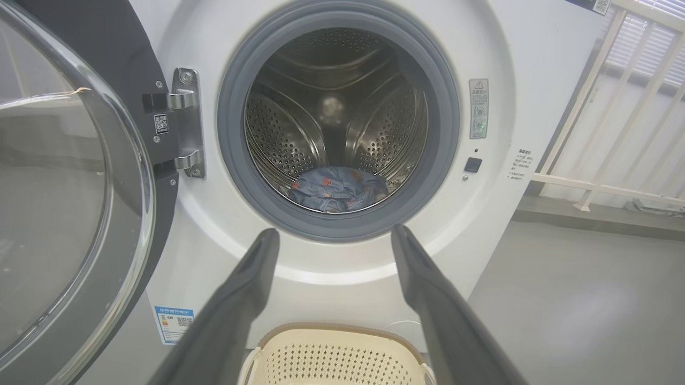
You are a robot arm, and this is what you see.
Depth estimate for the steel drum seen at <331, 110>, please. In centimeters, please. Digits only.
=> 67.0
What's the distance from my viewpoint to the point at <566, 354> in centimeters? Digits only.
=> 66.9
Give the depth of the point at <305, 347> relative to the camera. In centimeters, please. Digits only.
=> 48.3
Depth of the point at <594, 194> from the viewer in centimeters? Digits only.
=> 148.3
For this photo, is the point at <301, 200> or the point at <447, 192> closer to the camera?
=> point at <447, 192>
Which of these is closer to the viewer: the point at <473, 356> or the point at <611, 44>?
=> point at <473, 356>
